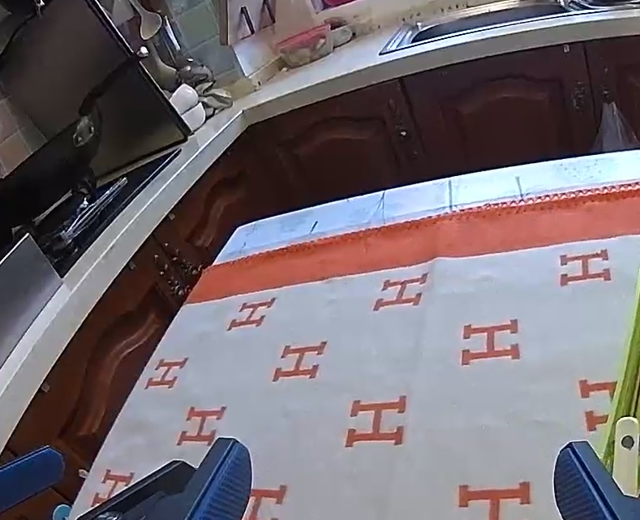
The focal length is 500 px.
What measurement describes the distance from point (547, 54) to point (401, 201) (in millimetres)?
495

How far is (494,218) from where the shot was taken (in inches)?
20.12

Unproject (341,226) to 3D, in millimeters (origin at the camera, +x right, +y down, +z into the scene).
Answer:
(28, -43, 636)

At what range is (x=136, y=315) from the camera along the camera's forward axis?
0.715m

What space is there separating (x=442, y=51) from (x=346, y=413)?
2.489 feet

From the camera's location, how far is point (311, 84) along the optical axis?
100.0cm

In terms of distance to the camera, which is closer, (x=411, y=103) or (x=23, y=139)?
(x=411, y=103)

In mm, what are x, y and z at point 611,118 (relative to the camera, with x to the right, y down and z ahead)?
(557, -301, 834)

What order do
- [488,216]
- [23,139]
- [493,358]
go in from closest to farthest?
[493,358]
[488,216]
[23,139]

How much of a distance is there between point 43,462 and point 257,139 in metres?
0.971

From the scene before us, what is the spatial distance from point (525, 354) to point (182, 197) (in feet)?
2.197

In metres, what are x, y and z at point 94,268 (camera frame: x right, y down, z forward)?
(-0.311, 0.004, 0.633)

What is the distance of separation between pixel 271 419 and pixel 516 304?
23.0cm

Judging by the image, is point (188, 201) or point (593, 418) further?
point (188, 201)

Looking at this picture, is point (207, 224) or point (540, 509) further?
point (207, 224)

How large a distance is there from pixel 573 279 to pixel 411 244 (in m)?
0.186

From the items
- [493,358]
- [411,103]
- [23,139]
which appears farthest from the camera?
[23,139]

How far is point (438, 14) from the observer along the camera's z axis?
1.320 meters

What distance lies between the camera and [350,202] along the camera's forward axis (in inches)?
27.05

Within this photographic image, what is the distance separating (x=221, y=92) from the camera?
116.9cm

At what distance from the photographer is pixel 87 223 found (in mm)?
813

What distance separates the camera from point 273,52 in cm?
132.0

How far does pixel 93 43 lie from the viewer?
88.3cm
